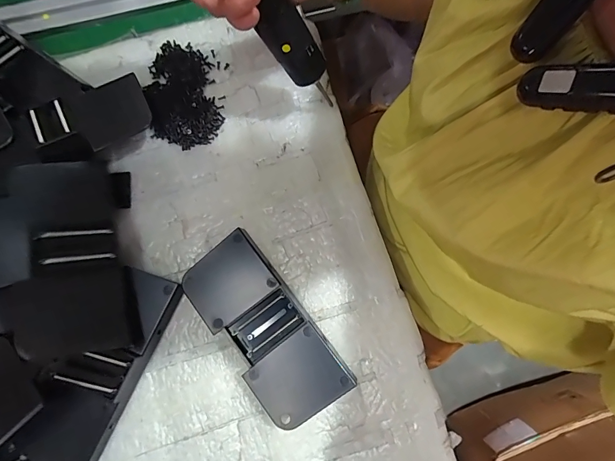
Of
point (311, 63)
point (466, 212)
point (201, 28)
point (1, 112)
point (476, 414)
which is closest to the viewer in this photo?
point (466, 212)

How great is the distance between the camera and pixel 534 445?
30.53 inches

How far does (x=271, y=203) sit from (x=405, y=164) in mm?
136

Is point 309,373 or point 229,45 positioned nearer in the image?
point 309,373

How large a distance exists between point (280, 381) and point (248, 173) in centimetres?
19.4

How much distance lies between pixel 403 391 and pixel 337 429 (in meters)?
0.066

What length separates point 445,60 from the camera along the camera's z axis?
0.785ft

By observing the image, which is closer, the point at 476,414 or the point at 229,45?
the point at 229,45

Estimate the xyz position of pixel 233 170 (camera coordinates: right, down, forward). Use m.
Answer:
(-0.073, -0.059, 0.360)

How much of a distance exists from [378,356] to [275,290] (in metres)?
0.109

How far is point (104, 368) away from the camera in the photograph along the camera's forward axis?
294 mm

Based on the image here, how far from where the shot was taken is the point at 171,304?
12.69 inches

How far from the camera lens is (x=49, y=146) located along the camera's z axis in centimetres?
30.4

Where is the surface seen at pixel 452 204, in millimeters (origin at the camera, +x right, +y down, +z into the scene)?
(95, -17, 240)

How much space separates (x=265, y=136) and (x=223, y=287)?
15.6 centimetres

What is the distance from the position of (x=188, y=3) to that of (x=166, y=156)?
184mm

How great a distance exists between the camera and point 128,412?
0.313 meters

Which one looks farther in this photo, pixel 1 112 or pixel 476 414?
pixel 476 414

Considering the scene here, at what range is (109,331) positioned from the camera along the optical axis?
35.5 centimetres

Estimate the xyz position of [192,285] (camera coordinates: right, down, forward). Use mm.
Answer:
(-99, 48, 317)

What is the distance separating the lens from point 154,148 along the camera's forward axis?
1.205 feet

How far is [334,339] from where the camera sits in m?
0.328

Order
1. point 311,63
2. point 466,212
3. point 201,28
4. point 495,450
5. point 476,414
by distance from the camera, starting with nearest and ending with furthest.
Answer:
point 466,212 < point 311,63 < point 201,28 < point 495,450 < point 476,414
